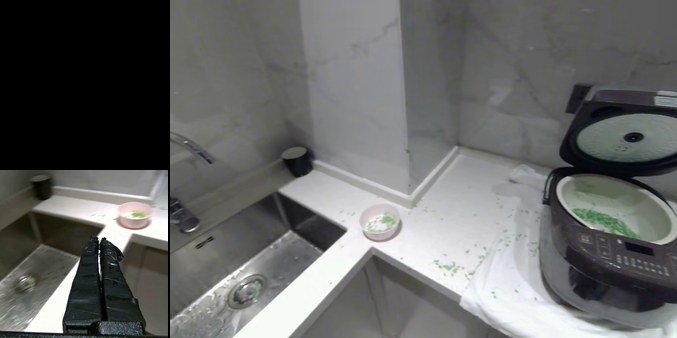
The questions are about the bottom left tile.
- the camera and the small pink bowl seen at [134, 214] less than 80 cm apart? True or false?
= true
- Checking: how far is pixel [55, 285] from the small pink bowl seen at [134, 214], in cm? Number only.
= 42.8
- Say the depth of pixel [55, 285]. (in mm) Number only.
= 648
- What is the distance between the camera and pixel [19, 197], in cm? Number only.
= 76.0
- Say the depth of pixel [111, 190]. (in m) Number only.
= 0.657
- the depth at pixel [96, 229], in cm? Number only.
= 59.7
